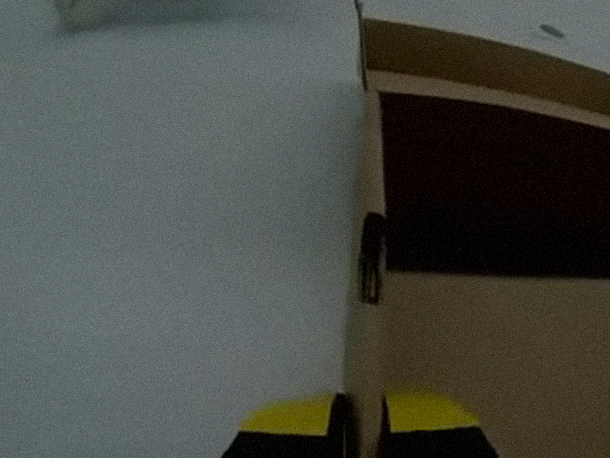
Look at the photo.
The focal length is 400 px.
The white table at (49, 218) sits 223 millimeters from the camera.
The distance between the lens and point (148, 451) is 146 millimeters.
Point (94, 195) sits 233 millimeters from the camera.
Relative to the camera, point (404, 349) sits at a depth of 171 millimeters.
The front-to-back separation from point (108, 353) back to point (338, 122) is 99 millimeters.
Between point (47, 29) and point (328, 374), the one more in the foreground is point (328, 374).
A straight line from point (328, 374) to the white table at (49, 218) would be 200 millimeters long.
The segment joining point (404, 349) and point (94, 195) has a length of 207 millimeters.
